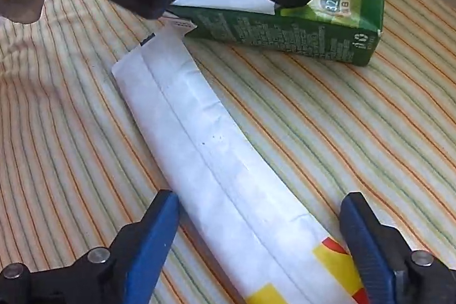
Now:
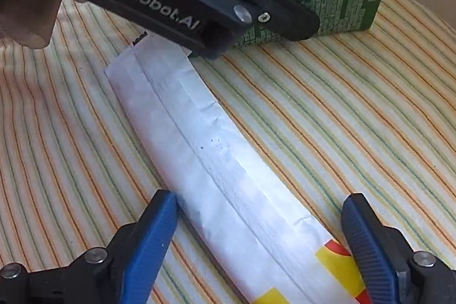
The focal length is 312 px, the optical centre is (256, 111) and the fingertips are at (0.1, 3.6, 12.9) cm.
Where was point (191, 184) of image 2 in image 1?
[192, 179]
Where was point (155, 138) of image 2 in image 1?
[158, 134]
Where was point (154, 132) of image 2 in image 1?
[158, 128]
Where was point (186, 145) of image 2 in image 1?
[188, 141]
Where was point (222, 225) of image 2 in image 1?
[220, 220]
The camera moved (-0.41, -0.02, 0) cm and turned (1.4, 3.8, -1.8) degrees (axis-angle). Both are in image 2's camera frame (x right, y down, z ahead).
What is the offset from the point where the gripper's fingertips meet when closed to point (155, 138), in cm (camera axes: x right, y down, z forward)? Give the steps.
Same point in image 1: (158, 134)
Lens distortion: too large to triangulate
Depth by eye ≈ 13.4 cm
Right of the camera ≈ -4.5 cm
Down from the camera ≈ 1.2 cm
Offset = (right, down, depth) - fingertips = (-4.5, 1.2, 13.4) - (0.1, 3.6, 12.9) = (-4.6, -2.4, 0.5) cm
Between the fingers? no
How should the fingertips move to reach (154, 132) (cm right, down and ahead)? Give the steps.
Same point in image 1: (158, 128)
Lens distortion: too large to triangulate
Depth by eye ≈ 13.5 cm
Right of the camera ≈ -4.6 cm
Down from the camera ≈ 1.0 cm
Offset = (right, down, depth) - fingertips = (-4.6, 1.0, 13.5) - (0.1, 3.6, 12.9) = (-4.7, -2.6, 0.6) cm
Between the fingers? no
